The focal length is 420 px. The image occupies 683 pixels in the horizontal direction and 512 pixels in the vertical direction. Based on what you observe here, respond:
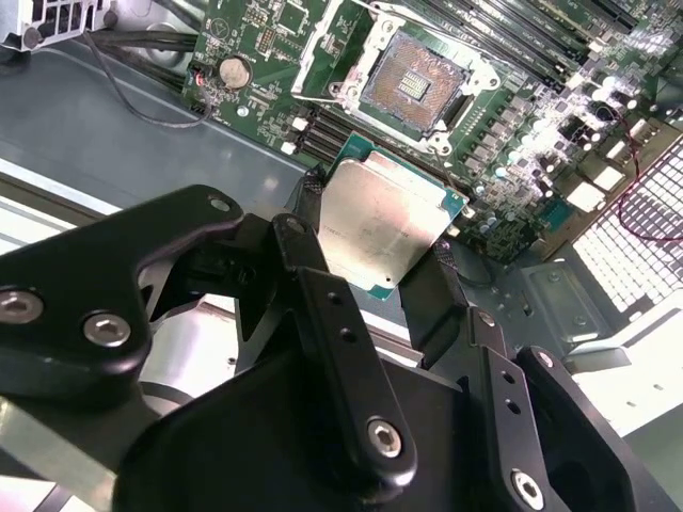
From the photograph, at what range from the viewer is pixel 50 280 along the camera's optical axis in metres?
0.07

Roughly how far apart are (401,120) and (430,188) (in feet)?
0.59

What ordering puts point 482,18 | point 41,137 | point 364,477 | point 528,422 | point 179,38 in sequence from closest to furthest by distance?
point 364,477, point 528,422, point 41,137, point 482,18, point 179,38

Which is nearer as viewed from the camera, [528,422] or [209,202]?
[528,422]

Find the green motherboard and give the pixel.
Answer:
(268, 44)

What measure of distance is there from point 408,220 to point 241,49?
20.9 cm

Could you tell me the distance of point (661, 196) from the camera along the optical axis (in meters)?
0.27

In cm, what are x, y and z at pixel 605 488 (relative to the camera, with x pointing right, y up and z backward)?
(5.4, -4.7, -8.5)

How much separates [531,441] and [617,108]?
0.990 ft

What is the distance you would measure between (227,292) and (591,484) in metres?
0.09

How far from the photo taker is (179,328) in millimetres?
429

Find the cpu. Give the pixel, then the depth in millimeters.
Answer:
[390,219], 144 millimeters

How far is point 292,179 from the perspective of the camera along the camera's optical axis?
31.0 centimetres

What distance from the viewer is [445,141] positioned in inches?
12.37

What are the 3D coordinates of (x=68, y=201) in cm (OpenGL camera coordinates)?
(-12.0, 2.3, -18.5)

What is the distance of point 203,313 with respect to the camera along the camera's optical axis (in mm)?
451

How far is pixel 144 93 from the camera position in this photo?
296 millimetres

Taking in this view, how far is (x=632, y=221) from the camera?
0.28 metres

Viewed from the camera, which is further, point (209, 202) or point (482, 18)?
point (482, 18)
